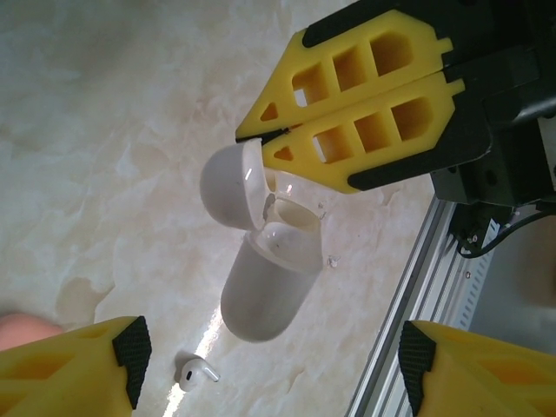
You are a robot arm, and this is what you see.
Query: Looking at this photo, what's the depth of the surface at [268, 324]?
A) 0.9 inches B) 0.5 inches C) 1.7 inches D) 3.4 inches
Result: D
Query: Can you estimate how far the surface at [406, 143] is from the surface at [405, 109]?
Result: 0.5 inches
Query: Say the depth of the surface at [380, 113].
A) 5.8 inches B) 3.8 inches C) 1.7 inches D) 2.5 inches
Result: B
